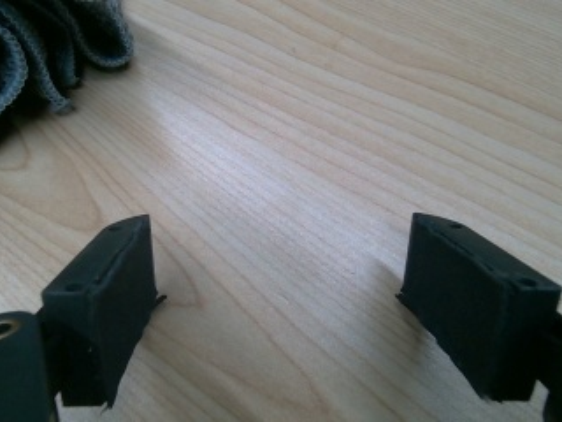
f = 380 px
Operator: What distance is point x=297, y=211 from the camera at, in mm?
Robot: Depth: 121 mm.
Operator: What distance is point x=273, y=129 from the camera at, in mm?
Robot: Depth: 137 mm.
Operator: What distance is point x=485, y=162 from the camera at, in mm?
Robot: Depth: 137 mm.
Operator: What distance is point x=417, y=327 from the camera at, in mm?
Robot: Depth: 107 mm.
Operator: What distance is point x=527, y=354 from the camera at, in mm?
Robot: Depth: 67 mm.
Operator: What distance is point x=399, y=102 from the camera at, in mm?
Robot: Depth: 147 mm.
